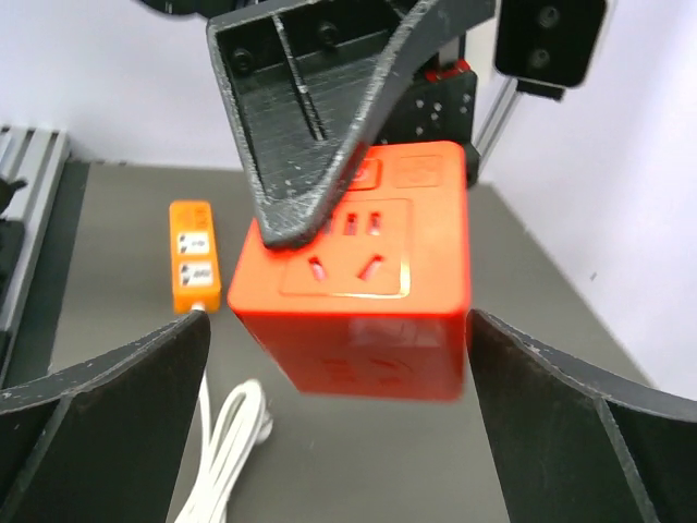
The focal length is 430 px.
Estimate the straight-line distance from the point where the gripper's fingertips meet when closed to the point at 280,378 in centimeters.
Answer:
31.2

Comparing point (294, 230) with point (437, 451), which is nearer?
point (294, 230)

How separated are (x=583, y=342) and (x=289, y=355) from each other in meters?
0.590

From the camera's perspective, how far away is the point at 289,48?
0.463 ft

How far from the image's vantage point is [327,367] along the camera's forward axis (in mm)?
128

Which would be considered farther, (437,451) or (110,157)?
(110,157)

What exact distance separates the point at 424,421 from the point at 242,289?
15.13 inches

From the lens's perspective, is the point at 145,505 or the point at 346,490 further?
the point at 346,490

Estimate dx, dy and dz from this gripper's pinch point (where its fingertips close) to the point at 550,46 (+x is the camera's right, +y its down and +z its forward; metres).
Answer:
(0.092, -0.116, 0.035)

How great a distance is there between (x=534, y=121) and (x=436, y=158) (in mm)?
740

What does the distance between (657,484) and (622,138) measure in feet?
2.223

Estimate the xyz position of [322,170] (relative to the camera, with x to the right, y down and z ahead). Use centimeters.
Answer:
(-0.7, -2.7, 12.1)

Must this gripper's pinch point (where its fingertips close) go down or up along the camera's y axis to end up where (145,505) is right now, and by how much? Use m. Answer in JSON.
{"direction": "down", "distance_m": 0.038}

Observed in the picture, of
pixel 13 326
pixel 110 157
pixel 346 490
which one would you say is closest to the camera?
pixel 346 490

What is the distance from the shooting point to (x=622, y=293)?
0.606m

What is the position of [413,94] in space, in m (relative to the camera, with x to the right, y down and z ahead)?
(0.027, -0.072, 0.179)

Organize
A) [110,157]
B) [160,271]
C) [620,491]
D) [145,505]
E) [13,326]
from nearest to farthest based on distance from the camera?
1. [620,491]
2. [145,505]
3. [13,326]
4. [160,271]
5. [110,157]

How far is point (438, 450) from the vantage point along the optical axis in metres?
0.425

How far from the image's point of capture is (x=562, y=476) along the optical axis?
0.085 metres

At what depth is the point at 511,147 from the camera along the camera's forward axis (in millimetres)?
811

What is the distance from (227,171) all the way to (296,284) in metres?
0.608

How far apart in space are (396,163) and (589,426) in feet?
0.269

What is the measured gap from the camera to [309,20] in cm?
14.1

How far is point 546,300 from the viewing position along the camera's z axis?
0.641 meters

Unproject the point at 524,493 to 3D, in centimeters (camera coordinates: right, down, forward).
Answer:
(4.3, 5.6, 10.3)

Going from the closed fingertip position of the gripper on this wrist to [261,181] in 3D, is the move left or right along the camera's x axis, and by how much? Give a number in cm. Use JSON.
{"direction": "left", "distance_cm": 2.1}

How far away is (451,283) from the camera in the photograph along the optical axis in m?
0.100
